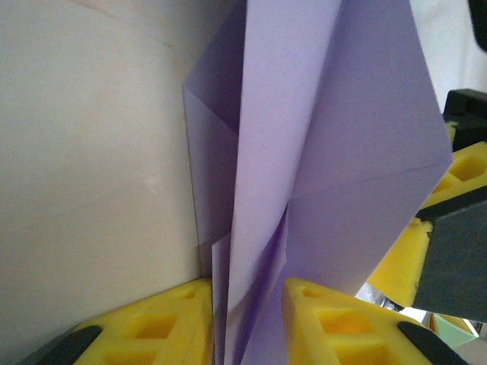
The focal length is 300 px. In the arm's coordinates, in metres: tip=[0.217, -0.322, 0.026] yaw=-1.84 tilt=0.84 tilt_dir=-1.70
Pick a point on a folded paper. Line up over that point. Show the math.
Folded paper: at (335, 152)
Spot straight below the gripper: (246, 291)
Offset right in the picture ≈ 0.021 m
Offset up in the picture ≈ 0.043 m
Picture right, in the arm's axes = (cos(yaw), sin(yaw)) = (cos(-1.84), sin(-1.84)) = (-0.266, -0.964)
Picture up, in the arm's axes = (-sin(yaw), cos(yaw)) = (0.964, -0.266)
Move = offset right · picture right + offset up · picture up = 0.021 · (-0.266, -0.964) + 0.043 · (0.964, -0.266) = (0.036, -0.032) m
Target = tip + move = (0.217, -0.322) + (0.036, -0.032) = (0.253, -0.354) m
Distance to move = √(0.036² + (-0.032)²) = 0.048 m
Lined up to begin with (within 0.02 m)? 0.048 ≥ 0.02, so no
